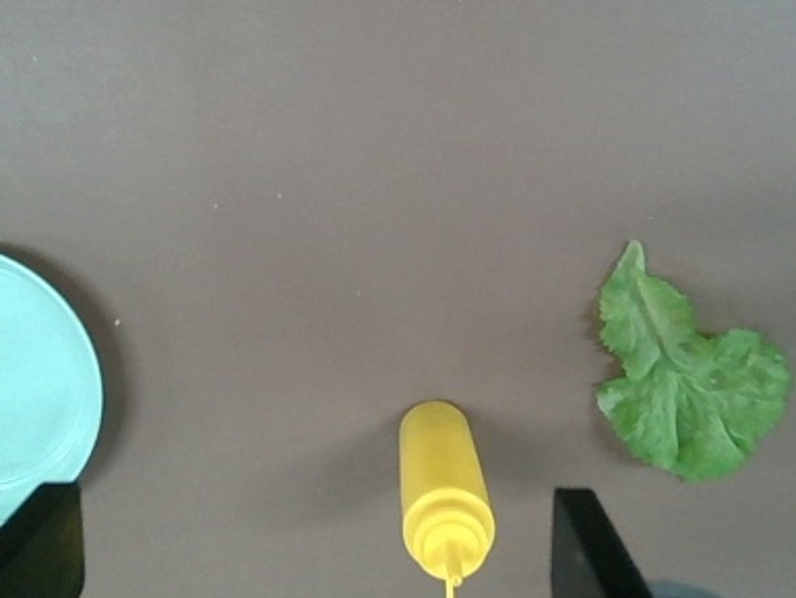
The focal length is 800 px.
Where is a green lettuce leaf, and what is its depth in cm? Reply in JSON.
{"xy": [695, 398], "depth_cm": 53.3}
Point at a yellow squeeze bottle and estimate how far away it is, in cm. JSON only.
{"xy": [443, 491], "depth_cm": 41.6}
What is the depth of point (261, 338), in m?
0.541
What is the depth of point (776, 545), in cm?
55.7
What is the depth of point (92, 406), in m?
0.532
